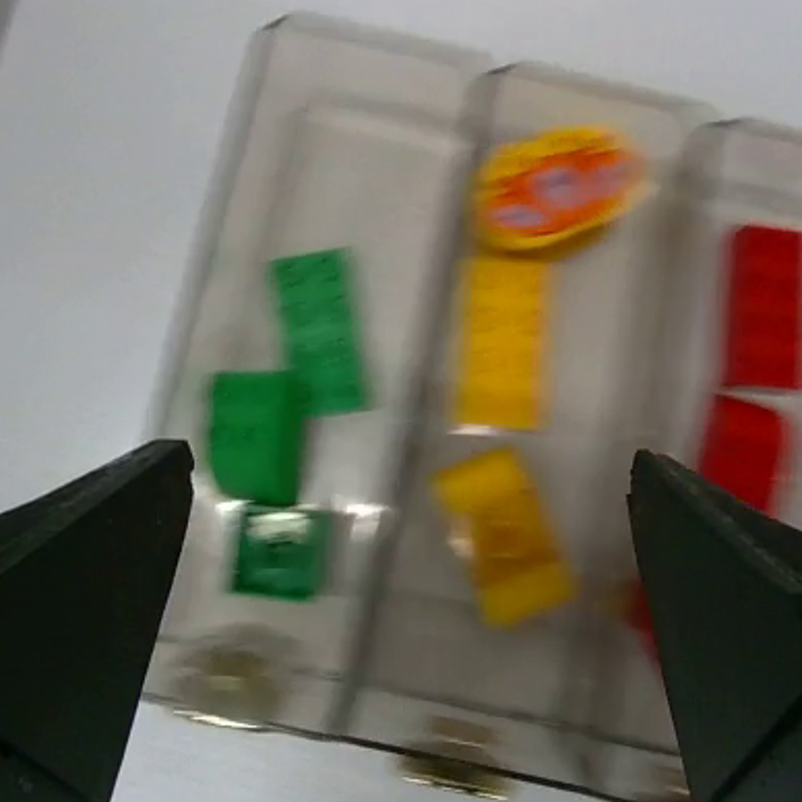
How far is it, along the gripper's heading, from the fingertips to the red bricks at pixel (765,304)? No need to be exact. Reply in plain English.
Still 14 cm.

Please report the left/right offset of the yellow bricks at pixel (501,340) from the gripper. No need to be exact. Reply in plain English.
3 cm to the right, approximately.

After a 6 cm push forward along its pointing axis, is the end effector still shy of the yellow bricks at pixel (501,340)?
Yes.

From the wrist camera, does the red bricks at pixel (765,304) show up left or right of the gripper? Reply in plain English.
Going by the photo, right.

Would lining up on the green bricks at pixel (319,321) mean heading right?
No.

